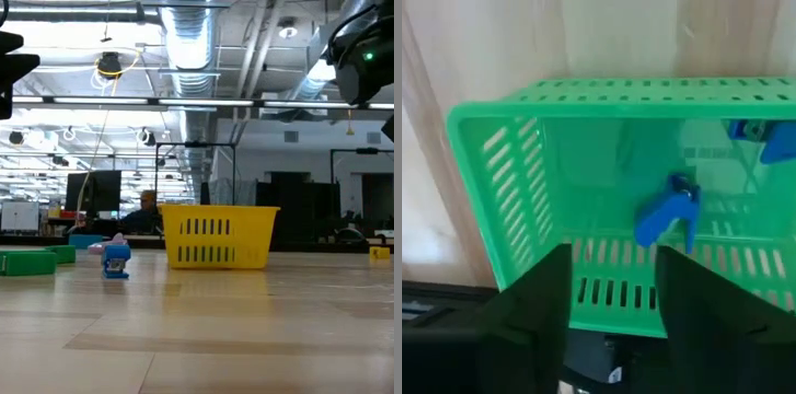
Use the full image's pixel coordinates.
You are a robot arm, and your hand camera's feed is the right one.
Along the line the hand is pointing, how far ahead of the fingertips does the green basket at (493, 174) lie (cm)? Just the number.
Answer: 3.2
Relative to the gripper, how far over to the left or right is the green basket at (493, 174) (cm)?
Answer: left: 4.3
